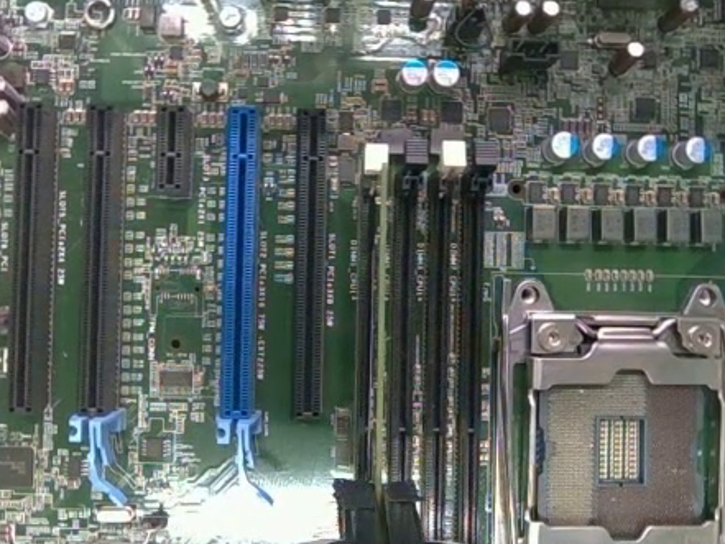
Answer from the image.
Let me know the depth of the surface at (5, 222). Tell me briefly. It's 0.189 metres away.
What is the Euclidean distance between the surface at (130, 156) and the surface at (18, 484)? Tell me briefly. Close to 0.103 metres.
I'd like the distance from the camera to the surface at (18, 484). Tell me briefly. Estimated at 0.189 metres.
